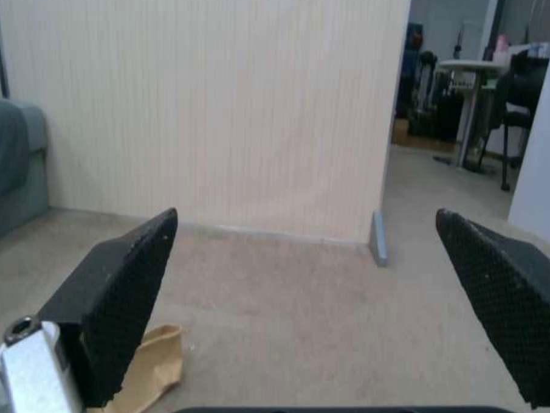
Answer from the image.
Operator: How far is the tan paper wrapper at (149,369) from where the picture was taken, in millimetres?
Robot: 499 millimetres.
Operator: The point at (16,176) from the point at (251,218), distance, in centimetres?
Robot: 74.9 centimetres.
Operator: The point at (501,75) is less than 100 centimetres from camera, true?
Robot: No.
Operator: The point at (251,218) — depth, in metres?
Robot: 1.133 metres.
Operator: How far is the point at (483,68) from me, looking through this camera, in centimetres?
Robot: 259.3 centimetres.
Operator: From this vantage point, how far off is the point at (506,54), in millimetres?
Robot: 2511 millimetres.
